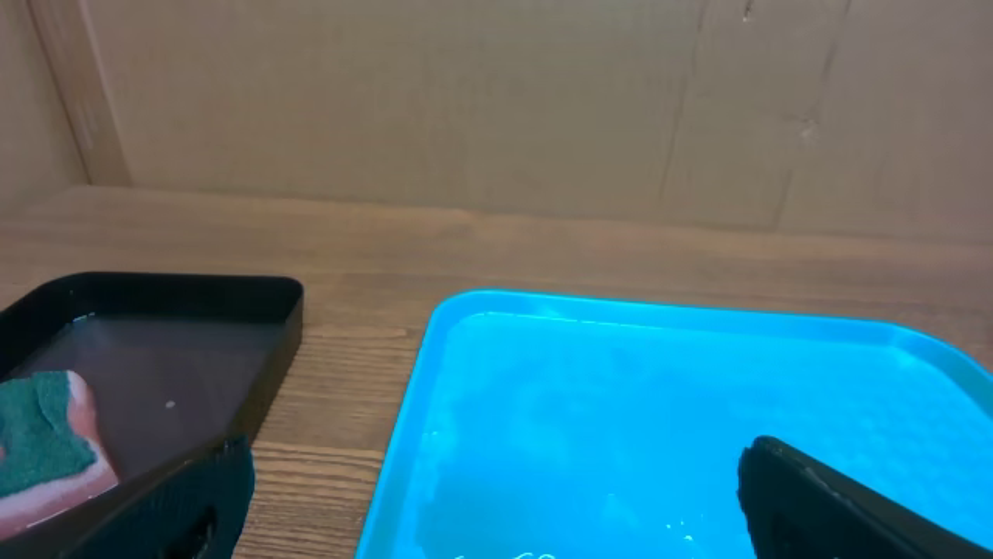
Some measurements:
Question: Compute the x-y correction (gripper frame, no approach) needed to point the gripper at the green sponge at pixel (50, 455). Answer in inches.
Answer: 9.0 inches left and 4.7 inches down

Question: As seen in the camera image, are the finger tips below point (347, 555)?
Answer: no

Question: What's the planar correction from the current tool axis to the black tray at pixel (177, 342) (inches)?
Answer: 9.2 inches left and 5.1 inches down

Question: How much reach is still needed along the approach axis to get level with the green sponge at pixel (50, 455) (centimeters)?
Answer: 11.8 centimeters

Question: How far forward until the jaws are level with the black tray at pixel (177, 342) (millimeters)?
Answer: 238 millimeters

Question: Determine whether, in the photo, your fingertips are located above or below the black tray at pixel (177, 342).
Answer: below

